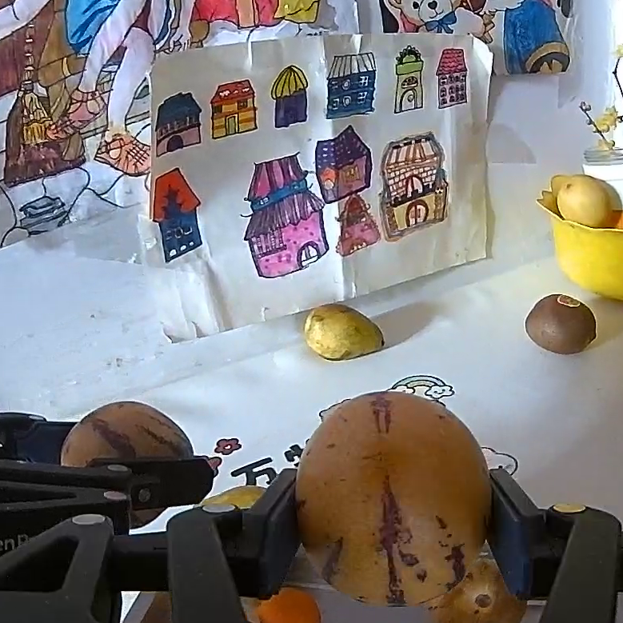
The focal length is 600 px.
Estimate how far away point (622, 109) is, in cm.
62.9
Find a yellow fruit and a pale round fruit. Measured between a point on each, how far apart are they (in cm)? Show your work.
Yellow fruit: pixel (337, 332), depth: about 54.0 cm
Pale round fruit: pixel (394, 476), depth: about 11.0 cm
Gap across the image: about 6.1 cm
Depth gap = 54.0 - 11.0 = 43.0 cm
Total distance = sqrt(gap across the image^2 + depth gap^2) = sqrt(6.1^2 + 43.0^2) = 43.4 cm
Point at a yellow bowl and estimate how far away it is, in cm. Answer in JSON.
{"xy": [617, 263], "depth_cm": 57.0}
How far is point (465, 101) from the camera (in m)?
0.59
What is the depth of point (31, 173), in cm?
41.1
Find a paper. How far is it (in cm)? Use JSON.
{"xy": [318, 169], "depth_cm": 53.6}
